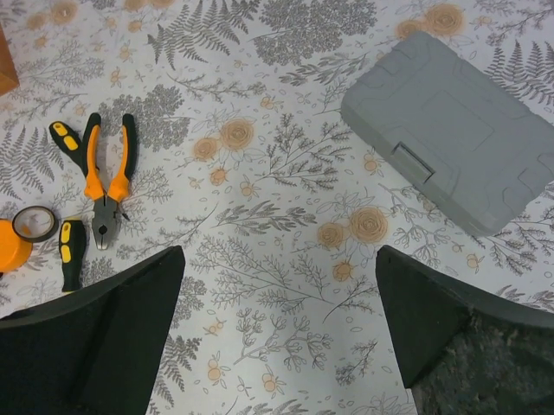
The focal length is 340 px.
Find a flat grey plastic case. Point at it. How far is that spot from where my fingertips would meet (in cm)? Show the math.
Where the fingertips would meet: at (278, 253), depth ≈ 14.9 cm
Flat grey plastic case: at (450, 129), depth ≈ 31.8 cm
Ahead = object depth − fingertip depth = 31.8 − 14.9 = 16.9 cm
Right of the fingertips ≈ 16.2 cm
Down from the fingertips ≈ -9.6 cm
Distance = √(ahead² + right² + down²) = √(16.9² + 16.2² + (-9.6)²) = 25.3 cm
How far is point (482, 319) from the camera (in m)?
0.071
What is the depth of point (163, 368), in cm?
34.7
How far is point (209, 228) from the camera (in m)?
0.376
